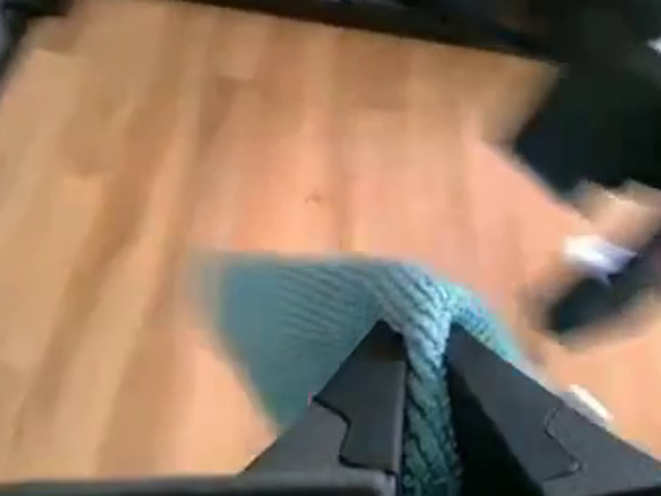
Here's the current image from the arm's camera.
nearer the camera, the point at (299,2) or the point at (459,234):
point at (459,234)
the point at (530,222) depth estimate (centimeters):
50
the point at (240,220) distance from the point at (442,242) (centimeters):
15
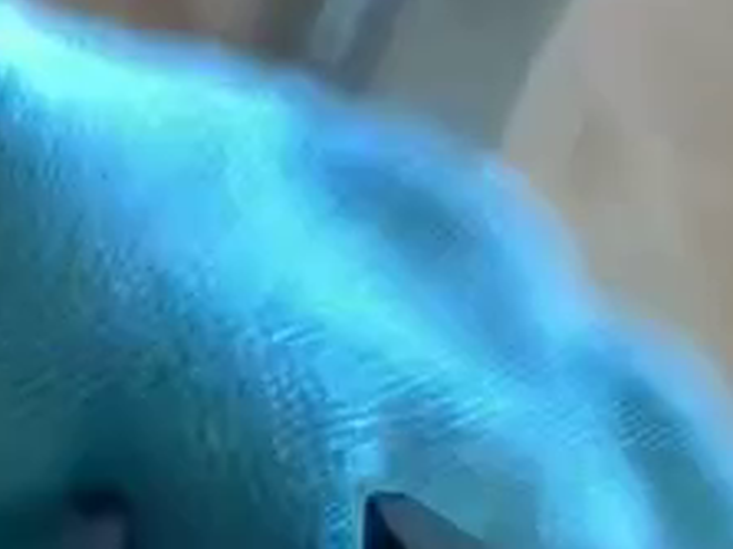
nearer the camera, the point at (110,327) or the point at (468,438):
point at (110,327)
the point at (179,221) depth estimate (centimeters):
11
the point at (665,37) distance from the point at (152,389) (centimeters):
19
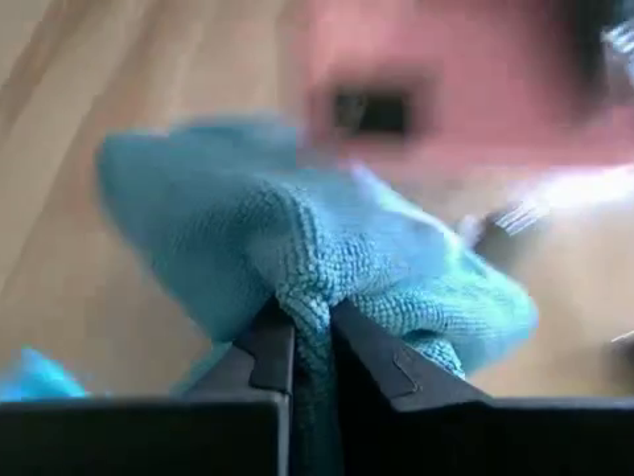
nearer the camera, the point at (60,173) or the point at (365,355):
point at (365,355)
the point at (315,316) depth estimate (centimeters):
9
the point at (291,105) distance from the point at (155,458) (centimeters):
31
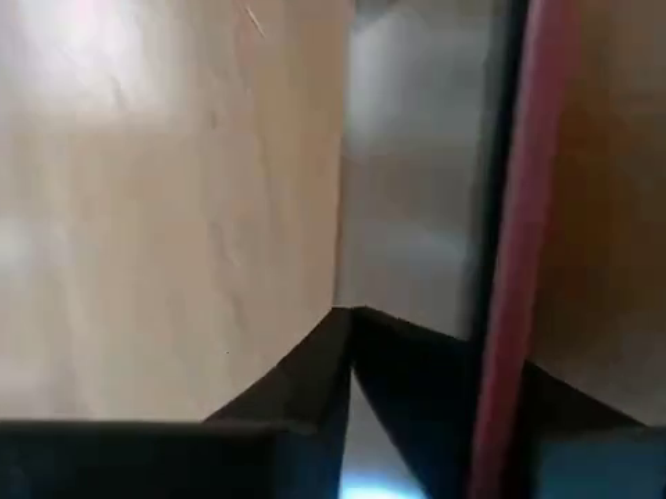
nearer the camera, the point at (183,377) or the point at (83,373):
point at (183,377)
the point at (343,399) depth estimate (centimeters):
8
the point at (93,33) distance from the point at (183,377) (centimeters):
13
